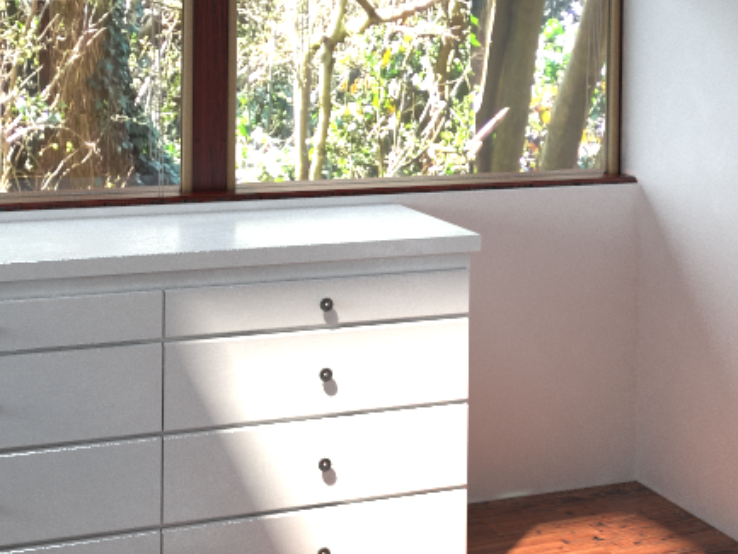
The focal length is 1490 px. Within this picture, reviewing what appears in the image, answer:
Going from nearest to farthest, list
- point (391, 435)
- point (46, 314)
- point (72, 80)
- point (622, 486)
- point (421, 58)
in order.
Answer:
1. point (46, 314)
2. point (391, 435)
3. point (72, 80)
4. point (421, 58)
5. point (622, 486)

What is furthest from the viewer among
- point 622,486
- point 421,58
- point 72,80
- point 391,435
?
point 622,486

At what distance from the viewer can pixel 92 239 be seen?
141 inches

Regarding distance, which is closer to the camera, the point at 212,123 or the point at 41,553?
the point at 41,553

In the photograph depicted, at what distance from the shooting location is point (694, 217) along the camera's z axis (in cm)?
421

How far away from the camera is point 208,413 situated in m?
3.51

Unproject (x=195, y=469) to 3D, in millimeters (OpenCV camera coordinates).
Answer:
(-389, 424, 3527)

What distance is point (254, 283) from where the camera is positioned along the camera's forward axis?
3504mm

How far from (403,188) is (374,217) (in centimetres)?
33

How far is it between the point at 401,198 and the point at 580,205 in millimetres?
571

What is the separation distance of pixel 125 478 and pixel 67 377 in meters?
0.27

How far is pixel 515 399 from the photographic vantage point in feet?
14.6

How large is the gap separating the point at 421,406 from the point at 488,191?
84 centimetres

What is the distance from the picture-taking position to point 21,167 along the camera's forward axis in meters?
3.98

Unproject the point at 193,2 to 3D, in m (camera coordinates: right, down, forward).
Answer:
(-0.48, -0.75, 4.04)

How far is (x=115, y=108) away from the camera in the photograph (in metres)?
4.03

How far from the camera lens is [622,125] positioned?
4551mm

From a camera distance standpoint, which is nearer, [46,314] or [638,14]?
[46,314]

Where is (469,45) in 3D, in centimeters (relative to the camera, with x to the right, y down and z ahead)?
(30, -68, 434)

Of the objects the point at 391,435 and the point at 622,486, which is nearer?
the point at 391,435

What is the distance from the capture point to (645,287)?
4502 mm

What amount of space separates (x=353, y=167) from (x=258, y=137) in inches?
11.7

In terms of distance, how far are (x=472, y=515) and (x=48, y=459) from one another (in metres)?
1.40
